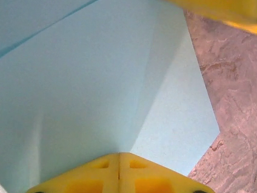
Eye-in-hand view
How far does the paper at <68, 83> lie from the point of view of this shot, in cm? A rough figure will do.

roughly 7 cm

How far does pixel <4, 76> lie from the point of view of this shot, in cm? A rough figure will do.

roughly 6 cm

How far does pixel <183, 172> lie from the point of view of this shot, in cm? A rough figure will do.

roughly 13 cm

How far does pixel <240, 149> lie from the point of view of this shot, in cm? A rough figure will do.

roughly 18 cm

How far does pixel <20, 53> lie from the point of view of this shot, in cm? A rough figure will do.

roughly 6 cm

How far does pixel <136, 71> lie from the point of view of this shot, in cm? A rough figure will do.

roughly 9 cm

